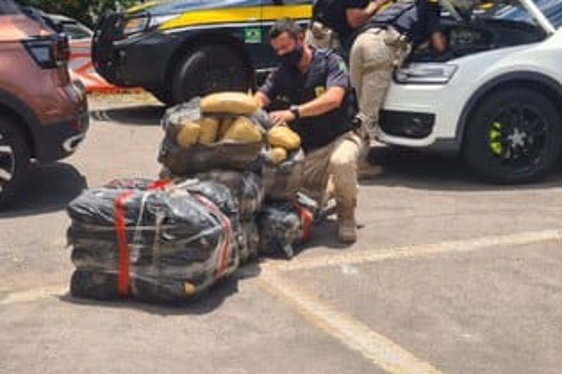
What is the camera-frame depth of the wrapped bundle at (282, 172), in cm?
597.3
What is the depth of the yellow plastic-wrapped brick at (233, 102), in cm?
557.0
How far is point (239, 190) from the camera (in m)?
5.586
